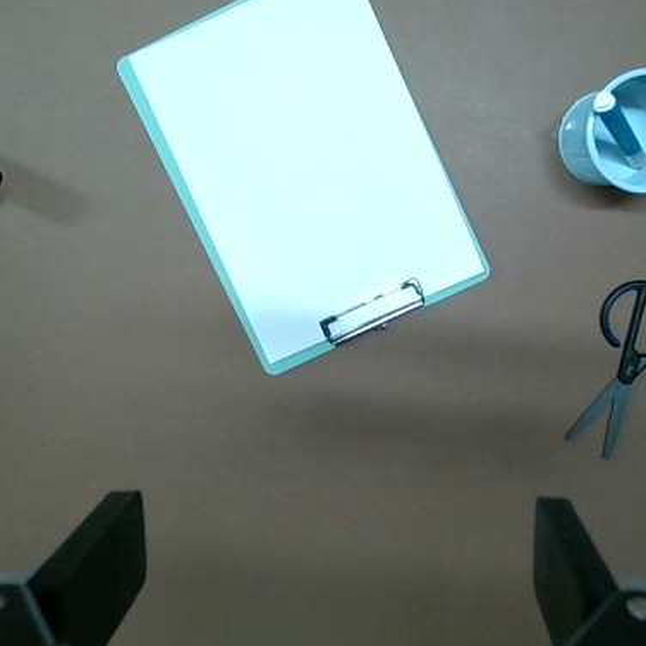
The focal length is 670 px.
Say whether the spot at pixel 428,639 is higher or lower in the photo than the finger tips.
The spot at pixel 428,639 is lower in the photo.

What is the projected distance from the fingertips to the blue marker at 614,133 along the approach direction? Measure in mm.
The along-axis distance from the fingertips to the blue marker at 614,133 works out to 377 mm.

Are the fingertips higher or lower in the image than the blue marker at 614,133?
The fingertips are lower in the image.

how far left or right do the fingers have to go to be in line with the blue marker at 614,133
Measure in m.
Laterally, the blue marker at 614,133 lies away from the gripper tips by 0.193 m to the right.

